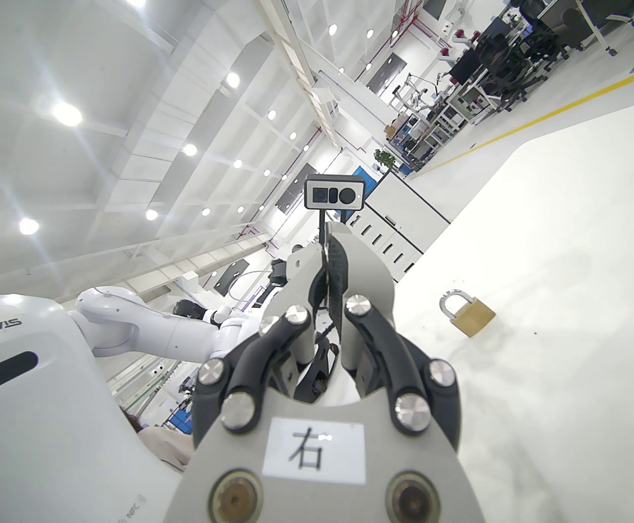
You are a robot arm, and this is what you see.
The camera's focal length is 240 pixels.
Which of these two is further from the camera: the point at (461, 266), the point at (166, 88)?
point at (166, 88)
Which of the point at (577, 220) and the point at (546, 110) is at the front, depth-wise?
point at (577, 220)
Tell me the distance from the viewpoint to the point at (130, 241). (Unit: feet) Leave out the unit.
14.7
Of the point at (302, 232) and the point at (218, 54), which is a longer way from the camera?
point at (302, 232)
Determine the distance from the point at (302, 232) to the point at (130, 241). (Unit: feet) Leave out the unit.
12.9
